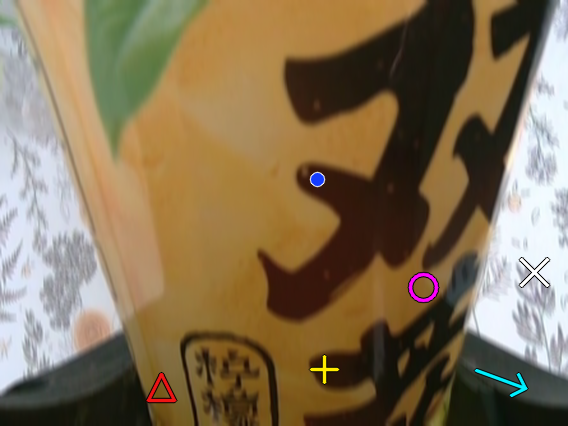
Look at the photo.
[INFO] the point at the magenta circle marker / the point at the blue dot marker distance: 2.2 centimeters.
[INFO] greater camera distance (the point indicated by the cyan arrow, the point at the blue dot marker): The point indicated by the cyan arrow.
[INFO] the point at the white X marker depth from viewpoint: 29.8 centimeters.
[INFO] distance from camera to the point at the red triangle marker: 6.9 centimeters.
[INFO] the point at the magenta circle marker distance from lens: 6.1 centimeters.
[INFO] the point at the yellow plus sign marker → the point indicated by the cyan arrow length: 3.3 centimeters.
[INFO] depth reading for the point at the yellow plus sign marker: 6.3 centimeters.
